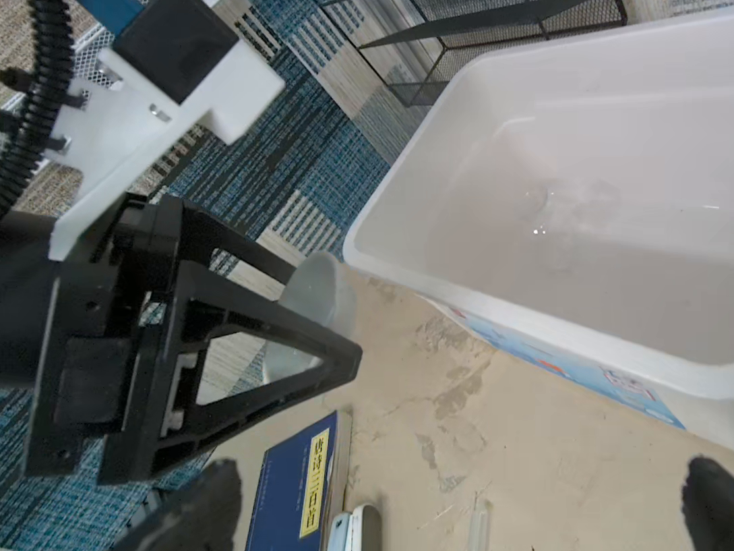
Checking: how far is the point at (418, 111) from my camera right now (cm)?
82cm.
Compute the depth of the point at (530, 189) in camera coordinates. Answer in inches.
About 19in.
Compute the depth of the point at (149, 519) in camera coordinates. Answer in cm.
Depth: 9cm.
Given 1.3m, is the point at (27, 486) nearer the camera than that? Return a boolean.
true
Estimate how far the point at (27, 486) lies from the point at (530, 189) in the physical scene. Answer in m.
roughly 0.69m
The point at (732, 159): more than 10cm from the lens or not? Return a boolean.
true
